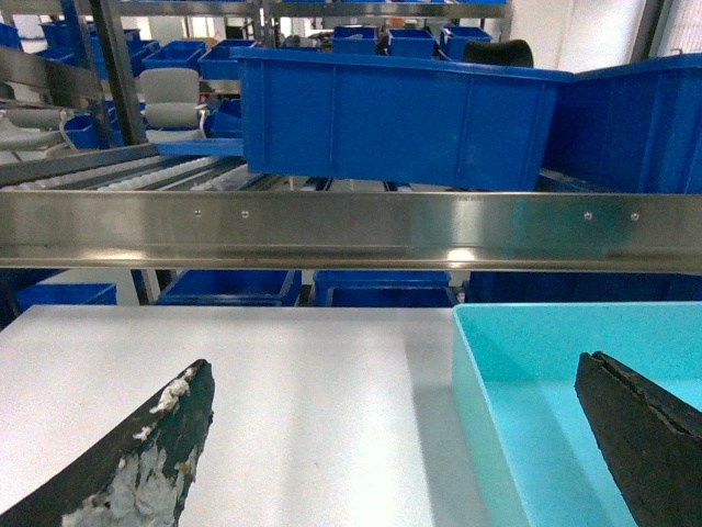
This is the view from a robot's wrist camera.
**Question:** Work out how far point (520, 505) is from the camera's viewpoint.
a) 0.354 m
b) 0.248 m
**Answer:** b

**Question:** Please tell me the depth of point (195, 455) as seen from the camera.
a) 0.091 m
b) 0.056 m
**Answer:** a

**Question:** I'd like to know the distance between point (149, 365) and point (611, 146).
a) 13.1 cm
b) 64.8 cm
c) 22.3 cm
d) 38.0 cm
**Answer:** b

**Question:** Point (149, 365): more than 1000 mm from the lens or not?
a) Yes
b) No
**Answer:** b

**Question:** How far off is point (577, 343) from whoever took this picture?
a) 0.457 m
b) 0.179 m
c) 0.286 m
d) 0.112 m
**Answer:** a

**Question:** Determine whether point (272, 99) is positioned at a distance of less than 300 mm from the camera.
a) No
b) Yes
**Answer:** a

